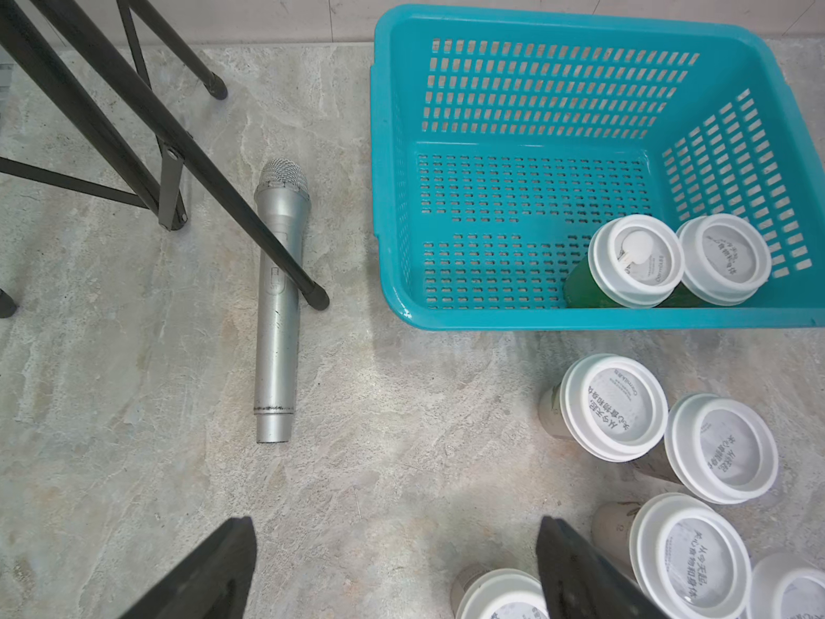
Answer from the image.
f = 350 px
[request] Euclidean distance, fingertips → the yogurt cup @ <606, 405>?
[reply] approx 21.9 cm
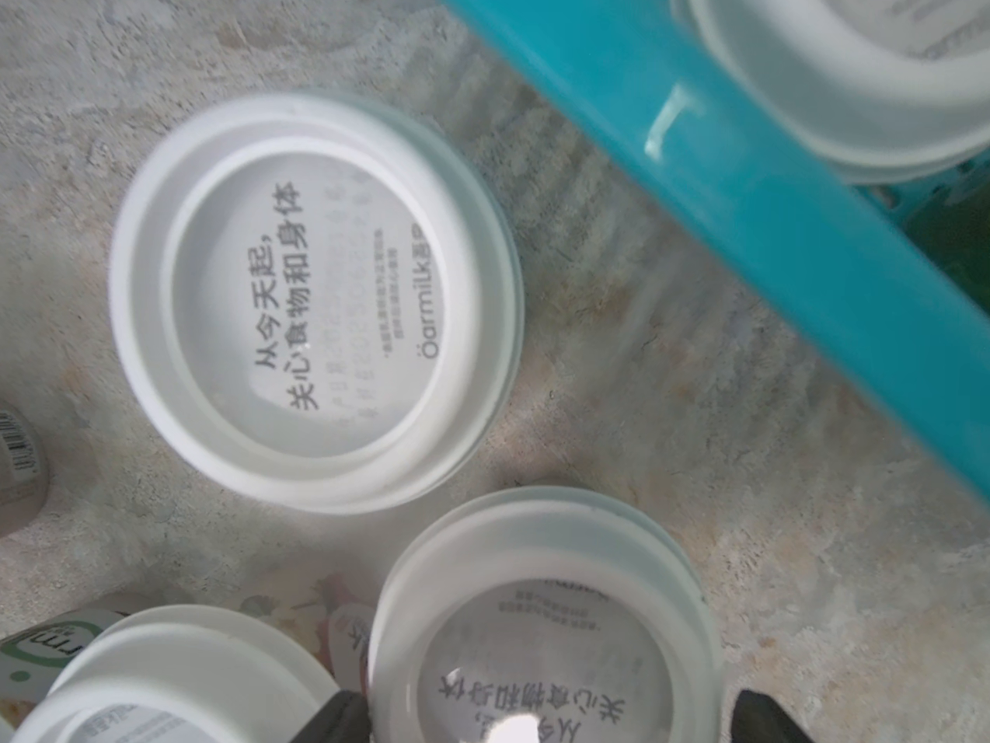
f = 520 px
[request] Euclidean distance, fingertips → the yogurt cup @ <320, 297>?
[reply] approx 8.2 cm
